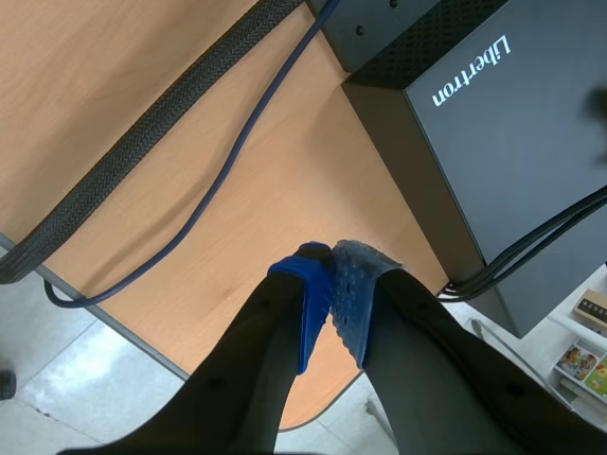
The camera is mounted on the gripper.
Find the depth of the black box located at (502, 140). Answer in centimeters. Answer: roughly 27.4 centimeters
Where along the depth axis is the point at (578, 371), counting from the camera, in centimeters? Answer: roughly 200.6 centimeters
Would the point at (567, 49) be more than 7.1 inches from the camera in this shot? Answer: yes
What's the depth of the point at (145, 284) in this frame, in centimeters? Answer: roughly 29.5 centimeters
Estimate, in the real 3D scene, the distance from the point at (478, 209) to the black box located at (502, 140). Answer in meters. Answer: roughly 0.047 meters
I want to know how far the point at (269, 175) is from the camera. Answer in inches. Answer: roughly 11.9 inches
